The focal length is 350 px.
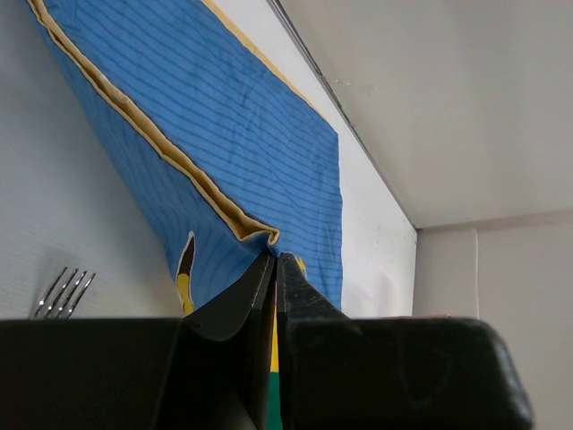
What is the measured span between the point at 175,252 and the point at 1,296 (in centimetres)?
11.7

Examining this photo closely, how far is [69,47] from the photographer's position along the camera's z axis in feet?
0.797

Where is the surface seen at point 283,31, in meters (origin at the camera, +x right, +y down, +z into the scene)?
(-0.008, -0.277, 0.513)

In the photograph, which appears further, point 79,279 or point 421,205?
point 421,205

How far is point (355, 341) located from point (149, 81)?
0.339 m

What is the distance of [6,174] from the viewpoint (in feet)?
0.738

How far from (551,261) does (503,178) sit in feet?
0.794

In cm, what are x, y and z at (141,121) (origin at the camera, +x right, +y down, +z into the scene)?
(-7.7, -5.2, 18.3)

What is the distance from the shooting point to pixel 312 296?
93mm

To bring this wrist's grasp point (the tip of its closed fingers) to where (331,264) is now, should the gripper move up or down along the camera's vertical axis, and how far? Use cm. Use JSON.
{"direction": "down", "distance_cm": 5.2}

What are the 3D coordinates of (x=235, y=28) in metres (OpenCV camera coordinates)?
(-0.064, -0.230, 0.416)

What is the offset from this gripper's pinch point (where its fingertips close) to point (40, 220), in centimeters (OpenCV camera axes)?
(-16.5, -1.6, 8.9)

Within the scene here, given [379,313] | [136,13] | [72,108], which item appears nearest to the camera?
[72,108]

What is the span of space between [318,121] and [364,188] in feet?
0.695

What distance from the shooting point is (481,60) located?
1.791ft

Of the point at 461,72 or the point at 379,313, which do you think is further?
the point at 379,313

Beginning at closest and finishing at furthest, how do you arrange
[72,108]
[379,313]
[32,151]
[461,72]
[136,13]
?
[32,151] < [72,108] < [136,13] < [461,72] < [379,313]

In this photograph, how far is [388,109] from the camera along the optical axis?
665 mm

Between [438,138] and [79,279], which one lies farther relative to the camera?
[438,138]

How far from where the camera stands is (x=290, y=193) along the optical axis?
0.485 m

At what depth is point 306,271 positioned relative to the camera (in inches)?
18.94

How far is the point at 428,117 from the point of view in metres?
0.666

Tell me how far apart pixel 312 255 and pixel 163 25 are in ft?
1.079

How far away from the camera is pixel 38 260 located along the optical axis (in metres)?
0.235

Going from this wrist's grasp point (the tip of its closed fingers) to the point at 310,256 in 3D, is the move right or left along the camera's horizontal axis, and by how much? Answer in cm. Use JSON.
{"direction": "right", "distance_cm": 3.6}

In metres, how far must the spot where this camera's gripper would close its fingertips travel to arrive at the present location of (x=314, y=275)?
0.353

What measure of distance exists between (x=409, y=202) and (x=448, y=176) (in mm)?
138
